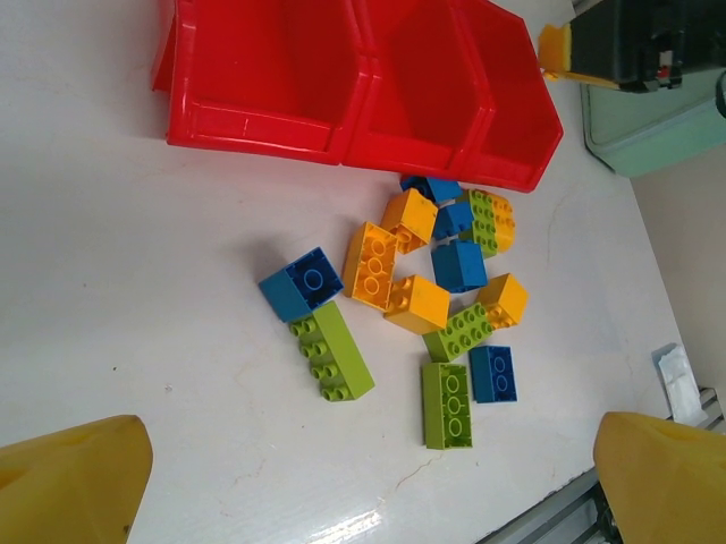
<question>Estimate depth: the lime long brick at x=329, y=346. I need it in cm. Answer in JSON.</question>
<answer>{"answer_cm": 28.0}</answer>
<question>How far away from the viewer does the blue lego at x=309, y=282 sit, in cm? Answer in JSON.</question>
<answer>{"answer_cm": 28.3}</answer>
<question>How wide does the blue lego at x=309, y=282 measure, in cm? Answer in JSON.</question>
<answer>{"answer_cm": 3.0}</answer>
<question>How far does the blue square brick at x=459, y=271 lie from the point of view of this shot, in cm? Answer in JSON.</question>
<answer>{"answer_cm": 37.2}</answer>
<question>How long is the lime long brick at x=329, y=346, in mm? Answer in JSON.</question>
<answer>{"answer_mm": 60}</answer>
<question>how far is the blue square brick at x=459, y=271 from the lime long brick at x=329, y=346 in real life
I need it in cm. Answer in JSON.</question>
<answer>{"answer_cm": 14.5}</answer>
